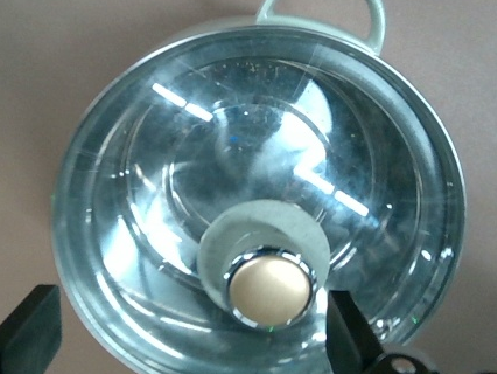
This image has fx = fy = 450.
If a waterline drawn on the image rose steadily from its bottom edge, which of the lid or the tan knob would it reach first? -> the tan knob
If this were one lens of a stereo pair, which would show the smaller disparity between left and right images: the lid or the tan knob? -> the lid
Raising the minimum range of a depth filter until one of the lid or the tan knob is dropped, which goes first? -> the tan knob
